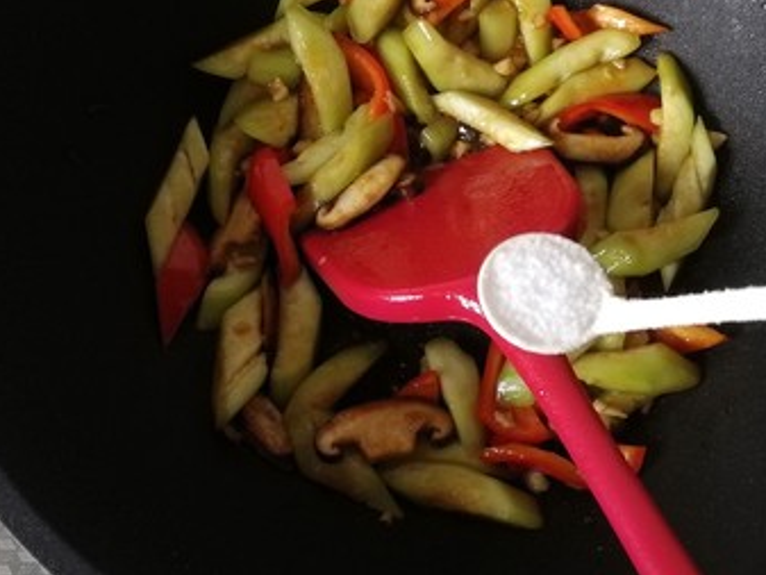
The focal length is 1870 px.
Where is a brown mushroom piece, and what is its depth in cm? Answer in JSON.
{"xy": [383, 428], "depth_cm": 62.0}
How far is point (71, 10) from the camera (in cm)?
60.5
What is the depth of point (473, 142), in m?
0.669
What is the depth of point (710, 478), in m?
0.602
